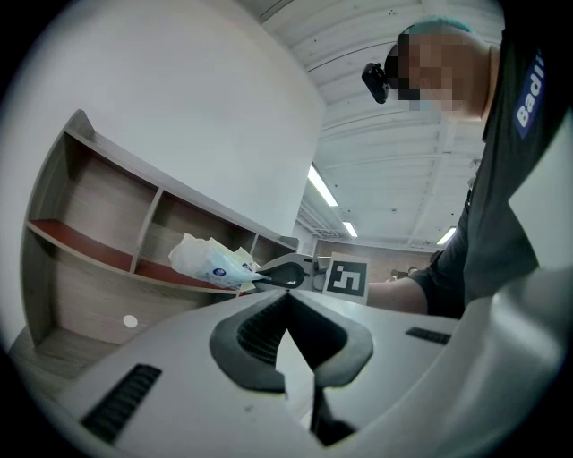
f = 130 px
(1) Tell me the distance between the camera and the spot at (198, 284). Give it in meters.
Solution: 0.34
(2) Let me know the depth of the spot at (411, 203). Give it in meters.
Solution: 2.37
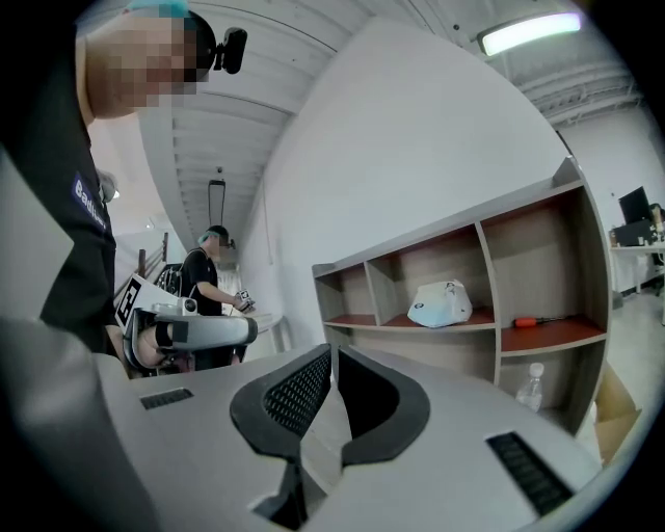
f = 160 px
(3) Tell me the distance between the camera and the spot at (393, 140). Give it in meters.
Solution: 0.48
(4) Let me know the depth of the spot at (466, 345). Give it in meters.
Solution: 0.35
